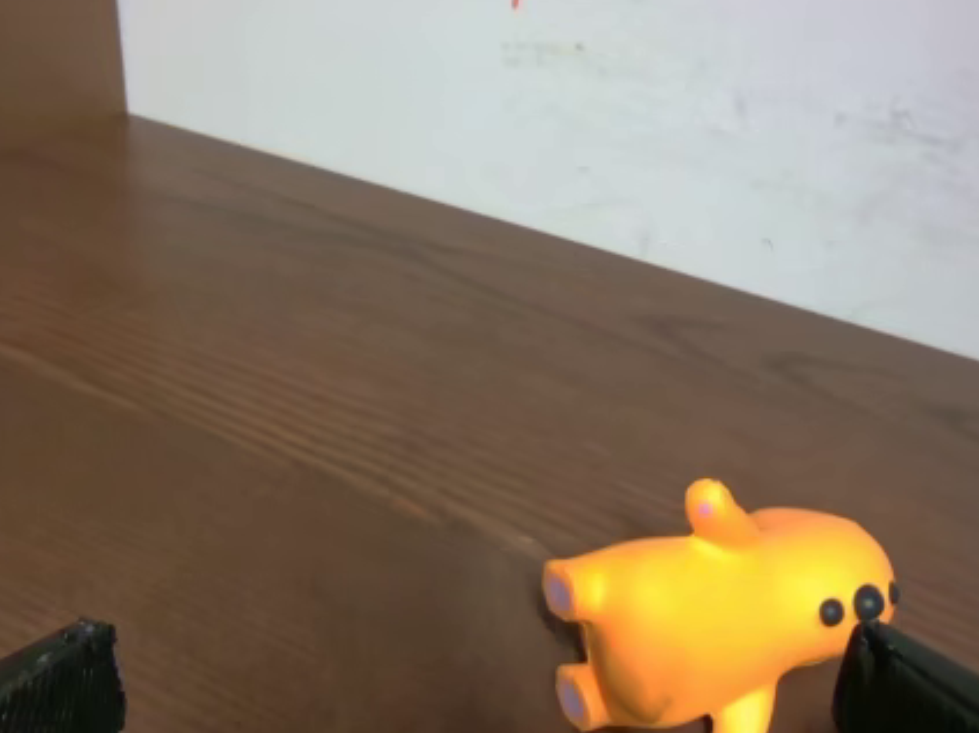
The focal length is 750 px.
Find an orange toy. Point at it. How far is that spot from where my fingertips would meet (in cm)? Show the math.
Where the fingertips would meet: pixel (461, 664), depth ≈ 9.5 cm
Orange toy: pixel (718, 606), depth ≈ 24.5 cm
Ahead = object depth - fingertip depth = 24.5 - 9.5 = 15.0 cm
Right of the fingertips ≈ 8.2 cm
Down from the fingertips ≈ 3.4 cm
Distance = √(ahead² + right² + down²) = √(15.0² + 8.2² + 3.4²) = 17.4 cm
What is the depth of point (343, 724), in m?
0.258
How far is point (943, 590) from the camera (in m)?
0.359
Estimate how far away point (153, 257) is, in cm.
49.5
